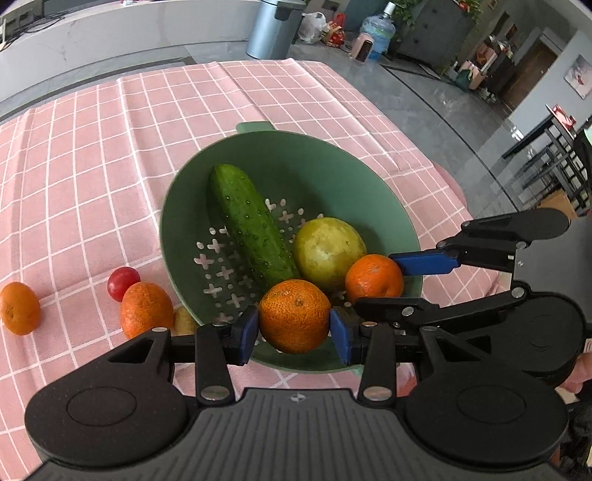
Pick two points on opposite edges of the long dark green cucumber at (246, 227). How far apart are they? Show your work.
Real size ≈ 3.5 cm
Endpoints: (231, 236), (271, 214)
Size in the image = √((271 - 231)² + (236 - 214)²) = 46 px
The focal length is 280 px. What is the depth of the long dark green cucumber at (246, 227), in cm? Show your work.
Distance from the camera = focal length × real size / size in the image = 280 × 3.5 / 46 = 21.3 cm
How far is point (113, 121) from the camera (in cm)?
27.6
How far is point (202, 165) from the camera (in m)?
0.196
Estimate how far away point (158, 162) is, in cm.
26.8
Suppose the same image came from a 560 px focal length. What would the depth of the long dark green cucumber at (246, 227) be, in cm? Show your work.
Distance from the camera = focal length × real size / size in the image = 560 × 3.5 / 46 = 42.6 cm
